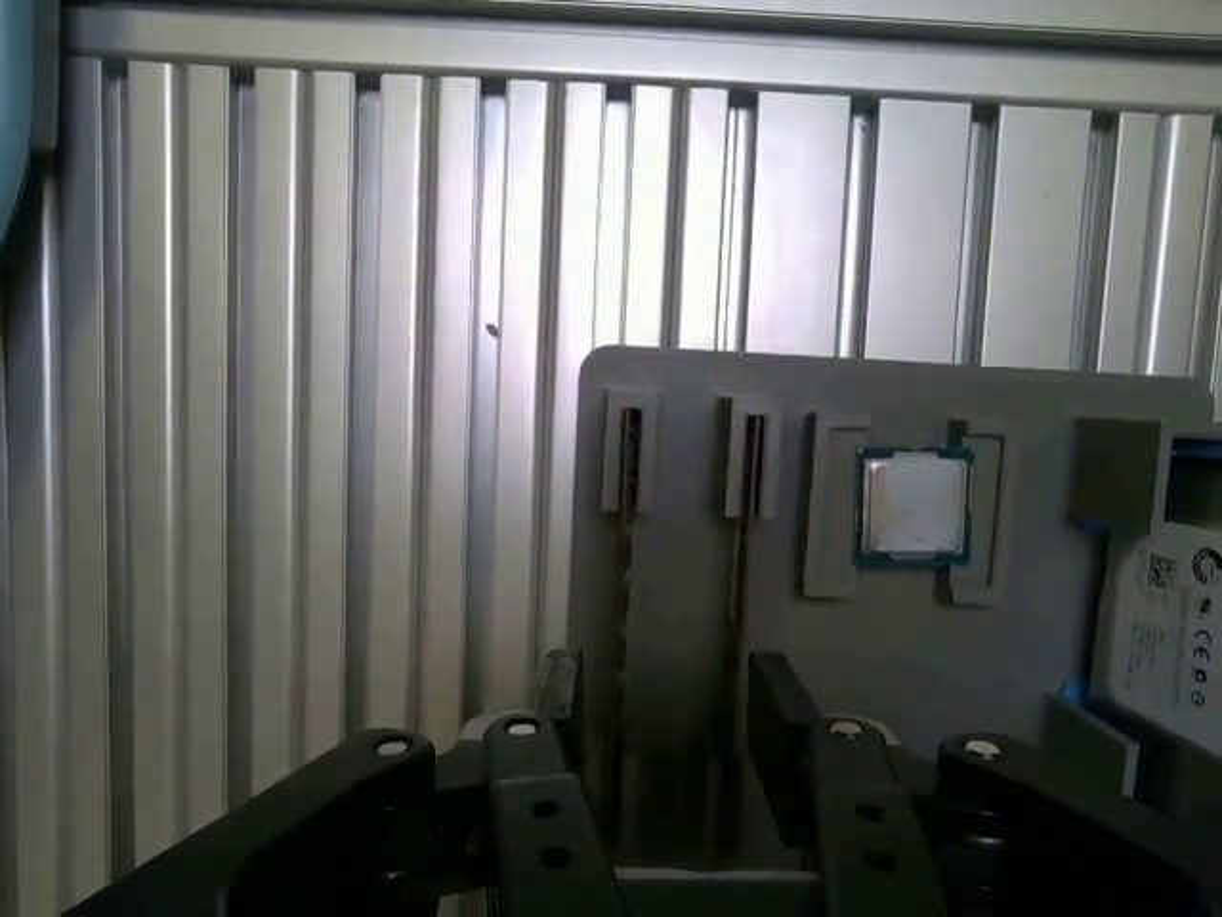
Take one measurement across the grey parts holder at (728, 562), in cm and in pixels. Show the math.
Physical size ≈ 17.1 cm
Edge pixels: (571, 600), (1090, 626)
Size in pixels = √((1090 − 571)² + (626 − 600)²) = 520 px
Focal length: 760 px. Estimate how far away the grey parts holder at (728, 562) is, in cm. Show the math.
Depth = focal length × physical size / size in pixels = 760 × 17.1 / 520 = 25.0 cm
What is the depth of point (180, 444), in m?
0.246
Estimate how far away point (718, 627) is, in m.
0.245
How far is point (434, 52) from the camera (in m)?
0.237
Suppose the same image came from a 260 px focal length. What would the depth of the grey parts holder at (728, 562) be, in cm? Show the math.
Depth = focal length × physical size / size in pixels = 260 × 17.1 / 520 = 8.6 cm
